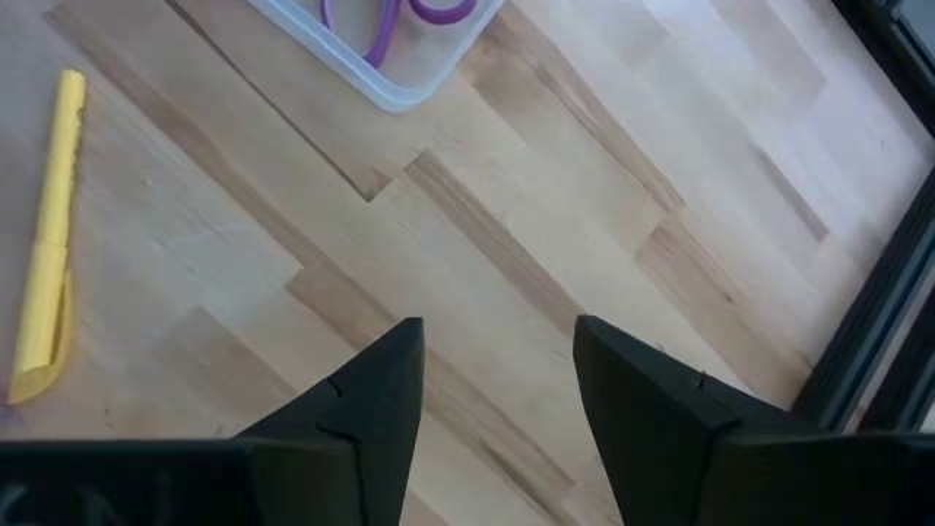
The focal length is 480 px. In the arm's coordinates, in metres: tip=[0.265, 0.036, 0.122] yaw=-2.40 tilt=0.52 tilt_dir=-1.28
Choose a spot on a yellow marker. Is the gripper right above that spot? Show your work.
Yellow marker: at (44, 338)
Spot straight below the gripper: (420, 325)
Error right in the picture ≈ -0.157 m
Error up in the picture ≈ -0.004 m
Picture right, in the arm's axes = (cos(yaw), sin(yaw)) = (cos(-2.40), sin(-2.40)) = (-0.737, -0.675)
Picture up, in the arm's axes = (-sin(yaw), cos(yaw)) = (0.675, -0.737)
Move = error right · picture right + error up · picture up = -0.157 · (-0.737, -0.675) + (-0.004) · (0.675, -0.737) = (0.113, 0.109) m
New position = tip + move = (0.265, 0.036) + (0.113, 0.109) = (0.378, 0.145) m
Length of the move = √(0.113² + 0.109²) = 0.157 m
Lined up (within 0.02 m)? 0.157 ≥ 0.02, so no
